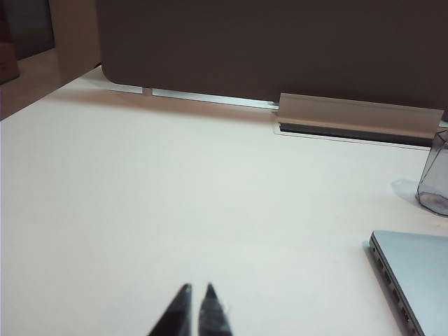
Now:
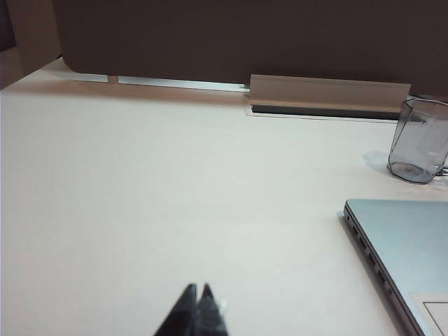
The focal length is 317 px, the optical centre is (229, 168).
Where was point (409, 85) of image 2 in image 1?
[442, 111]
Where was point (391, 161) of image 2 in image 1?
[420, 191]
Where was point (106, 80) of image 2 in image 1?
[141, 91]
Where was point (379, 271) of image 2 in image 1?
[402, 308]
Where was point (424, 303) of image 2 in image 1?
out of view
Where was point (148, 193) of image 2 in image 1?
[177, 209]
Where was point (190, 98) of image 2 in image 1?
[219, 113]
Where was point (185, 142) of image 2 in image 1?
[213, 158]
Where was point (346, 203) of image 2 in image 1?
[373, 234]
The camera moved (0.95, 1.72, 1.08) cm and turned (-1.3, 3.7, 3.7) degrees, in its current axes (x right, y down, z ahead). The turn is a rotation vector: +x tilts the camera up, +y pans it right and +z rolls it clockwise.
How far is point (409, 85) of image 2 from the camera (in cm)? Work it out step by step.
Same point in image 1: (442, 111)
Lens distortion: small
Corrected for the turn = (442, 111) rotated by (1.3, -3.7, -3.7) degrees = (410, 93)
Shift in y = 93 − 85 = 8 px, too small to triangulate
Depth by eye ≈ 73.7 cm
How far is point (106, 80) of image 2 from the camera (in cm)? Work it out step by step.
Same point in image 1: (141, 91)
Lens distortion: small
Corrected for the turn = (141, 91) rotated by (1.3, -3.7, -3.7) degrees = (113, 88)
Shift in y = 88 − 80 = 8 px, too small to triangulate
Depth by eye ≈ 75.8 cm
